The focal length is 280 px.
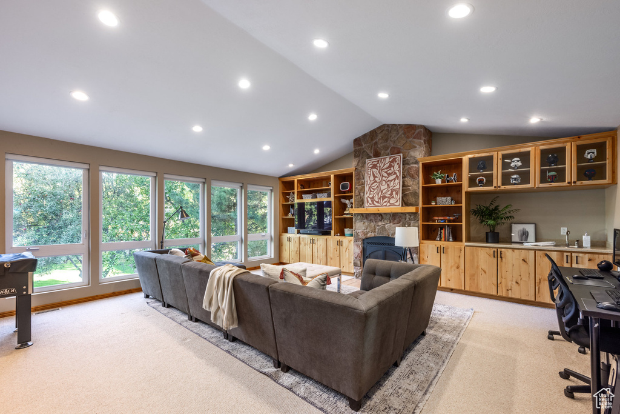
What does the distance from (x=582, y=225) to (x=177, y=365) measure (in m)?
5.55

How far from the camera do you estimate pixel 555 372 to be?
2318 millimetres

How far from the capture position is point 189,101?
3.60m

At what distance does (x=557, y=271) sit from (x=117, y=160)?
19.4ft

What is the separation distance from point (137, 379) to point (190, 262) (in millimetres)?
1221

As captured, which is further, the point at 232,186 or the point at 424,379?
the point at 232,186

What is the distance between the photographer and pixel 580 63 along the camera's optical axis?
7.33 feet

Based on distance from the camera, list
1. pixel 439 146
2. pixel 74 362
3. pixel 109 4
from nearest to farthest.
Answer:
pixel 109 4
pixel 74 362
pixel 439 146

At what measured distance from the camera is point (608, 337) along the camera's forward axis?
1803mm

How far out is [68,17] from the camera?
7.21 ft

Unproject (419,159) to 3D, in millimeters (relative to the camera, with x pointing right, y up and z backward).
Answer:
(1987, 859, -5051)

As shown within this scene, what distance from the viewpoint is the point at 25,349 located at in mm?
2779

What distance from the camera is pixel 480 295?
14.8 feet

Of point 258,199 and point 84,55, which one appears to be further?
point 258,199

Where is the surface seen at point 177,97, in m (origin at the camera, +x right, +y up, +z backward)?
(-1.66, 1.37, -3.47)

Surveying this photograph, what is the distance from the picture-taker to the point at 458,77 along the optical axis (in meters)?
2.84

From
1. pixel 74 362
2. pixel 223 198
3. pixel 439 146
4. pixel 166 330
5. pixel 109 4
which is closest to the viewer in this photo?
pixel 109 4

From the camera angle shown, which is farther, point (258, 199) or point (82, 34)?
point (258, 199)

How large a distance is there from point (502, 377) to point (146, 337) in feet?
11.3

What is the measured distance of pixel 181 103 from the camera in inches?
142

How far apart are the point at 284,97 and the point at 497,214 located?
12.9 feet

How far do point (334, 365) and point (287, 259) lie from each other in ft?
18.0

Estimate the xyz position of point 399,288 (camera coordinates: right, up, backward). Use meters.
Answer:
(0.71, -0.64, -2.18)
